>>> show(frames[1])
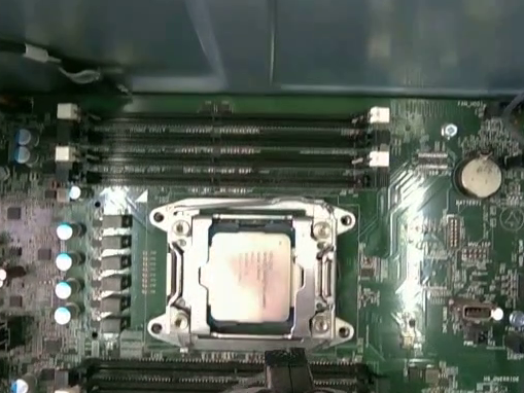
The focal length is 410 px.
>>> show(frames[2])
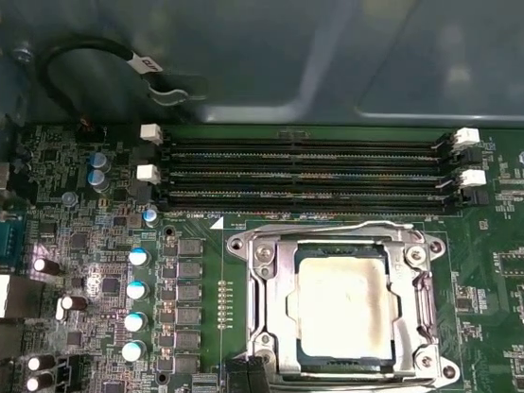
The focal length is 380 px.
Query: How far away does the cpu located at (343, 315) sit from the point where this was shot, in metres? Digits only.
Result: 0.162
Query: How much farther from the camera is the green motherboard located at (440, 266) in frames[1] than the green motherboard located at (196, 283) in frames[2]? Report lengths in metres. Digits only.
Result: 0.034
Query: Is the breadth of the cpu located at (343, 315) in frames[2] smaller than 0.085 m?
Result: yes
